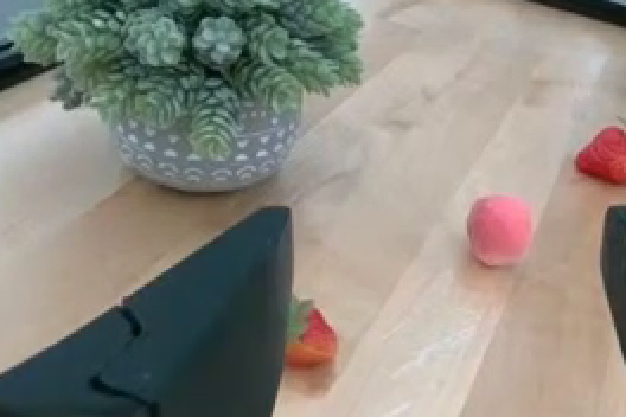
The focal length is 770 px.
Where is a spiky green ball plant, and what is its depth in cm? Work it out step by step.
Position in the image: (193, 24)
Edge pixels: (17, 20), (354, 14)
Apparent size = sqrt((354 - 17)^2 + (20 - 14)^2) = 337 px
True size ≈ 14.3 cm
Distance from the camera = focal length * true size / apparent size = 770 * 14.3 / 337 = 32.7 cm
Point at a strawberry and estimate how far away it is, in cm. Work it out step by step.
Position in the image: (314, 339)
Edge pixels: (311, 302), (311, 366)
Apparent size = 366 - 302 = 64 px
True size ≈ 2.3 cm
Distance from the camera = focal length * true size / apparent size = 770 * 2.3 / 64 = 27.7 cm
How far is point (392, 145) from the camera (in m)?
0.45
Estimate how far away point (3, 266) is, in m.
0.31
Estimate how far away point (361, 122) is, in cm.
46.4
